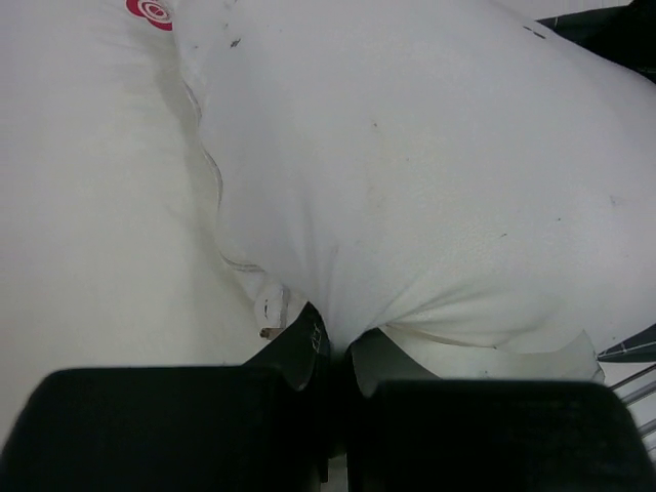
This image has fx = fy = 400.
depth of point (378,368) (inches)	3.1
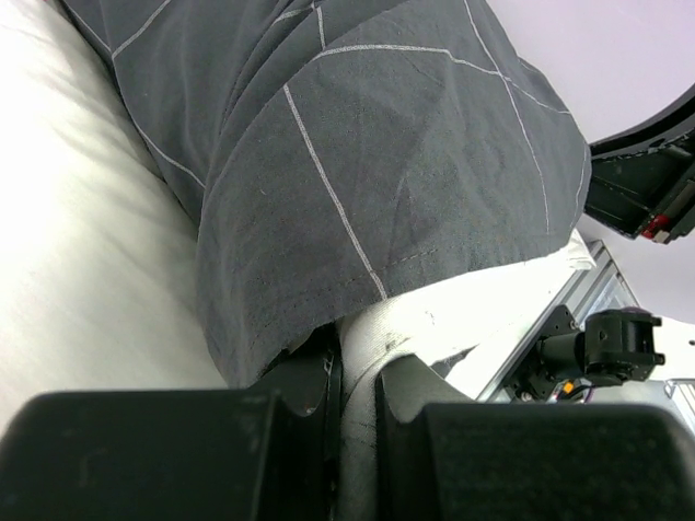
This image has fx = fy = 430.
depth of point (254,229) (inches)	4.5
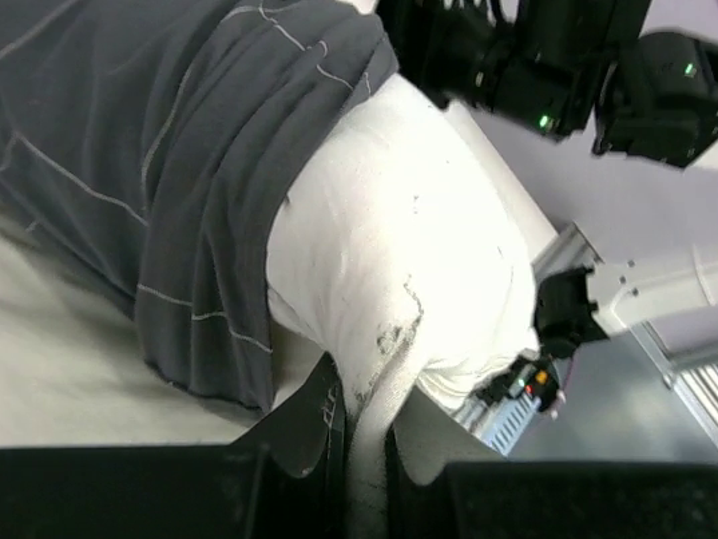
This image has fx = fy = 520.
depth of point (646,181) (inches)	31.0
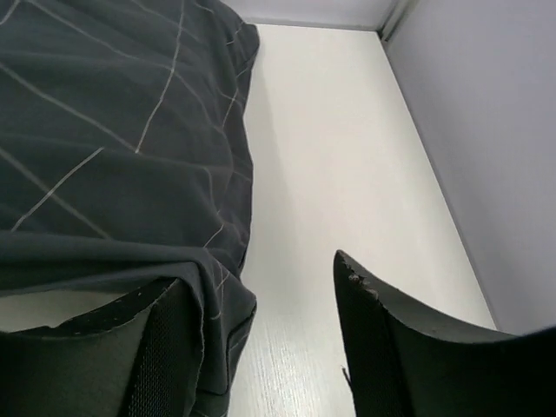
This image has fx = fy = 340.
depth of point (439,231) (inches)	19.9
